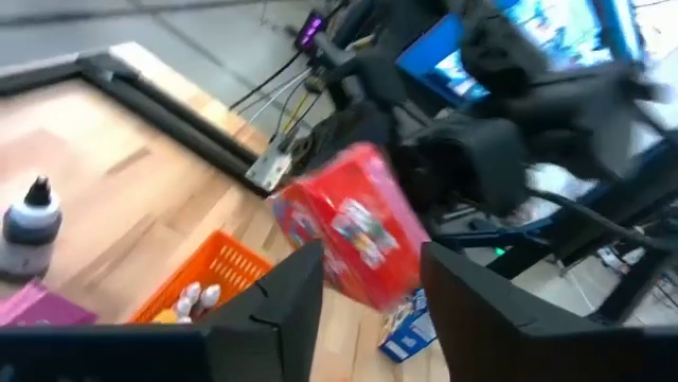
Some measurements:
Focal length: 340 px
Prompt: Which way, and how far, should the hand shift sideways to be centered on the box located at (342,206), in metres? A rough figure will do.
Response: Left by 0.01 metres

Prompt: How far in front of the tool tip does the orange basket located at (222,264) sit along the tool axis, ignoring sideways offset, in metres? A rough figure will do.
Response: About 0.26 metres

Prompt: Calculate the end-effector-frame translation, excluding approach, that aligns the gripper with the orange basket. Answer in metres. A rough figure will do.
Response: Left by 0.15 metres; down by 0.16 metres

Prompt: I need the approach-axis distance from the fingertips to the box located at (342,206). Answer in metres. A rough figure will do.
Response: About 0.05 metres

